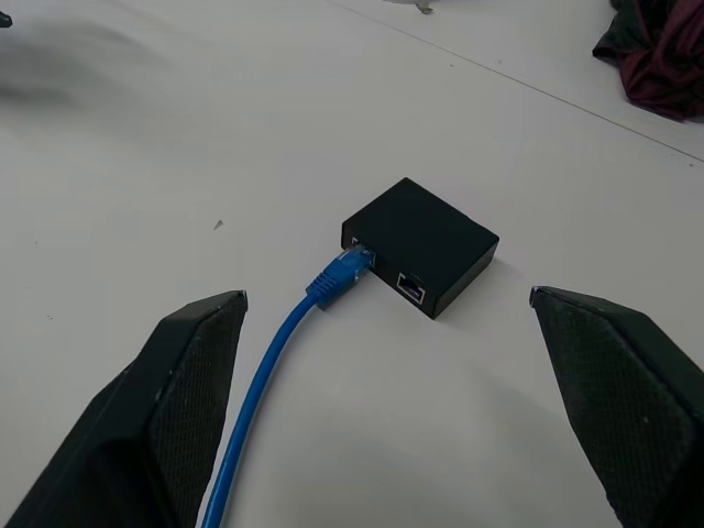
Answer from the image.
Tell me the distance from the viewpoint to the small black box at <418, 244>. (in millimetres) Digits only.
181
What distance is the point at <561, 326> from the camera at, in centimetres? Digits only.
9.1
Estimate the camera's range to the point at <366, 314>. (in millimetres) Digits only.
180
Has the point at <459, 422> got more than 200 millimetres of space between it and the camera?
No
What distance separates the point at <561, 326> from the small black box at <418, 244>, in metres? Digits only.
0.094
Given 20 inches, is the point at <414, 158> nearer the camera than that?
Yes
